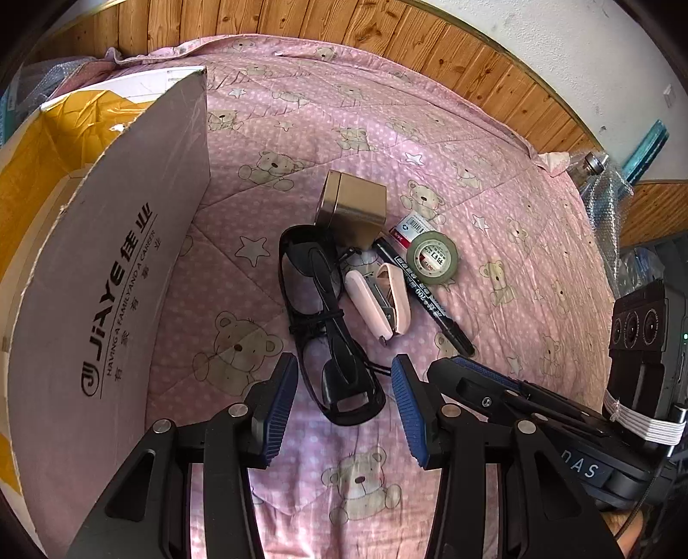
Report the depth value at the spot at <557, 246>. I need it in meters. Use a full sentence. The z-distance from the camera to the spot at <557, 246> is 0.383 meters.
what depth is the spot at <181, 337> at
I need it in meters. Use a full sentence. The spot at <181, 337> is at a depth of 0.161 meters.
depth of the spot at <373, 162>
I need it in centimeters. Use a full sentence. Measured from the camera, the spot at <373, 162> is 28.9 centimeters away.
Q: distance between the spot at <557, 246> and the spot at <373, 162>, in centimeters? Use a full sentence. The spot at <373, 162> lies at a distance from the spot at <557, 246> of about 39.5 centimeters.
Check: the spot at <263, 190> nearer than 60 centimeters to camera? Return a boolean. True
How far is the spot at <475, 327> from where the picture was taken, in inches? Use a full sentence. The estimated depth of the spot at <475, 327> from the camera is 9.4 inches.
